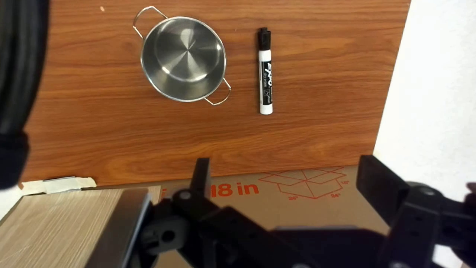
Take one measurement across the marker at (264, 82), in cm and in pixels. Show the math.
True size ≈ 12.3 cm
Edge pixels: (263, 27), (266, 114)
Size in pixels = √((266 − 263)² + (114 − 27)²) = 87 px
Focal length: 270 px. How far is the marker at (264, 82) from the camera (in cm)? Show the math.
Distance = focal length × true size ÷ size in pixels = 270 × 12.3 ÷ 87 = 38.2 cm
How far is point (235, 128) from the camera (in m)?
0.434
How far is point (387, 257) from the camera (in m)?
0.074
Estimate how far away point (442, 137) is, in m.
0.492
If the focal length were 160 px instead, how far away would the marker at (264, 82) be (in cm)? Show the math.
Distance = focal length × true size ÷ size in pixels = 160 × 12.3 ÷ 87 = 22.6 cm
